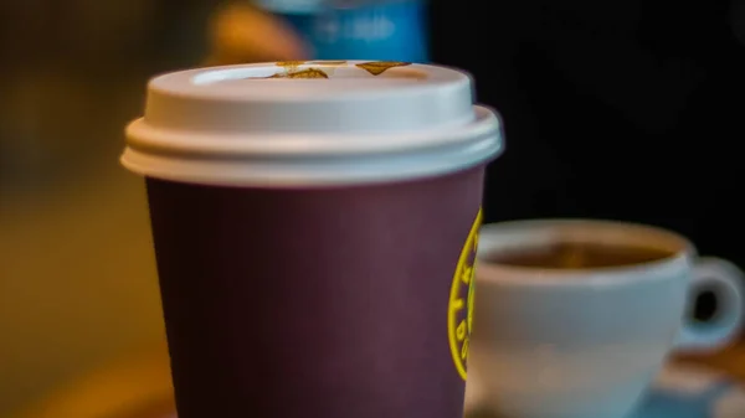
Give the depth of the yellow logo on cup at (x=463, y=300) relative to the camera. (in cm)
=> approximately 36.0 cm
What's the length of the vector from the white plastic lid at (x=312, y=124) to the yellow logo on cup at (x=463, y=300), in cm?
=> approximately 6.8 cm
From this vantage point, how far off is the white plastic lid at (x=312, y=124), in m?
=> approximately 0.323 m
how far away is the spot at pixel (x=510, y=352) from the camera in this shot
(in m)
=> approximately 0.434 m
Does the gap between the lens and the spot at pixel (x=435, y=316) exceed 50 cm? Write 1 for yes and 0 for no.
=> 0
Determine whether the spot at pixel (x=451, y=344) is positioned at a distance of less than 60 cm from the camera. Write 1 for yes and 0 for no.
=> 1
